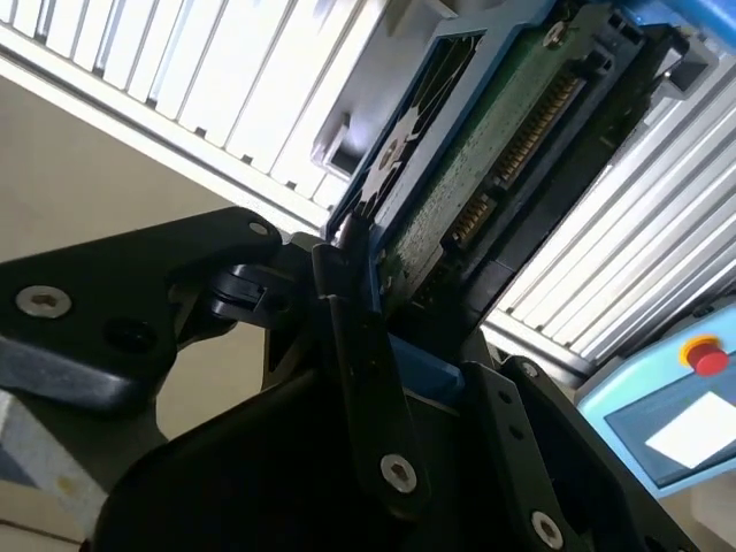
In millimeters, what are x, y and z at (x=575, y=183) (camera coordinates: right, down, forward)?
(47, -20, 103)

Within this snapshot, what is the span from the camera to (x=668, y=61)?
9.3cm

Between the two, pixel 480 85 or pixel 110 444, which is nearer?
pixel 110 444

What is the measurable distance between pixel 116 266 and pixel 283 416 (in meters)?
0.039

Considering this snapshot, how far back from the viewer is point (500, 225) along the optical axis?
0.355ft

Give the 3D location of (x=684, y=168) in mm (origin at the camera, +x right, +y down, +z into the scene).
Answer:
(259, -86, 367)

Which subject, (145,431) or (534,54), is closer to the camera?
(145,431)

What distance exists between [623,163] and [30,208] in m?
1.465

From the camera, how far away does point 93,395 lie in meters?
0.063

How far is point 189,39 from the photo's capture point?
32.3 centimetres

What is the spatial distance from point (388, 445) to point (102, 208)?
142.1 cm

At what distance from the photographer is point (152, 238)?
0.090 meters

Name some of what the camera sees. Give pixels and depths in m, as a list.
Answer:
- blue bracket (416,365): 0.105 m
- disk (488,145): 0.111 m

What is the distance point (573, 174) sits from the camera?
0.102 meters

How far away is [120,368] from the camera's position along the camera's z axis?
0.210ft

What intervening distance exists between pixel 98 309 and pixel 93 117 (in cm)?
35.1

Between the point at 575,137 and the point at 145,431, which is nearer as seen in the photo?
the point at 145,431

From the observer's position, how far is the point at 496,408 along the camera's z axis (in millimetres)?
92
